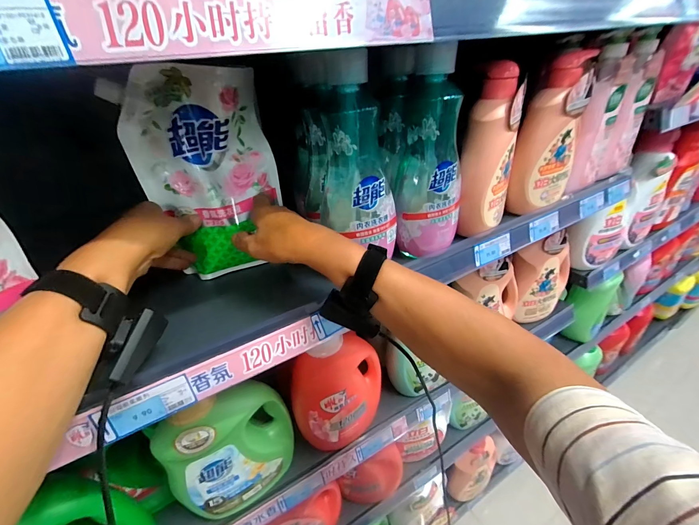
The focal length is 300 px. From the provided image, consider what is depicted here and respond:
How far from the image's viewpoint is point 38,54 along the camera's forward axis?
0.540 feet

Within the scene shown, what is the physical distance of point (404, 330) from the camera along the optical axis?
0.288 metres

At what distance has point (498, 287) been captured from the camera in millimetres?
655

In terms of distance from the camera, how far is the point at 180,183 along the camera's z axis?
15.30 inches

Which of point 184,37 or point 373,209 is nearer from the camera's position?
point 184,37

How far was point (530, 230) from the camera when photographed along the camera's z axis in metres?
0.526

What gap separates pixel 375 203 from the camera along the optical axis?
1.177 feet

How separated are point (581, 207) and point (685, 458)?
0.538 m

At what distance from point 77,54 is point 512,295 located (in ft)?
2.591

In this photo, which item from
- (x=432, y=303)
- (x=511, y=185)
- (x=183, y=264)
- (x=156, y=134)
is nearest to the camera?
(x=432, y=303)

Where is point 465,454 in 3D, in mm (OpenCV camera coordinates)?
(371, 611, 961)

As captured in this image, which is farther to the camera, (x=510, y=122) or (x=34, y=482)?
(x=510, y=122)

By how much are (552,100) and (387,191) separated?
29.5 cm

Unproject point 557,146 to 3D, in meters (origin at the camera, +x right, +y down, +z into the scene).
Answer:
(0.322, -0.179, 0.466)

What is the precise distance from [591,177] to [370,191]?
50.4 cm

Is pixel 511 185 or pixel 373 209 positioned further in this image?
pixel 511 185

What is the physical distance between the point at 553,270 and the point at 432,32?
668 millimetres

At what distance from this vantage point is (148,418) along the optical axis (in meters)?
0.307

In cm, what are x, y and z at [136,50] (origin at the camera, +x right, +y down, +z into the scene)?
(-12.9, -12.8, 18.3)

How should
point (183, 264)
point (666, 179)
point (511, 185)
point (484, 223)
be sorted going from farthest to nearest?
1. point (666, 179)
2. point (511, 185)
3. point (484, 223)
4. point (183, 264)

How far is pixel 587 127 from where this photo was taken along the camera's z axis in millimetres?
517

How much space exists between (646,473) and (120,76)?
539 millimetres

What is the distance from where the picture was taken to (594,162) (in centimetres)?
55.2
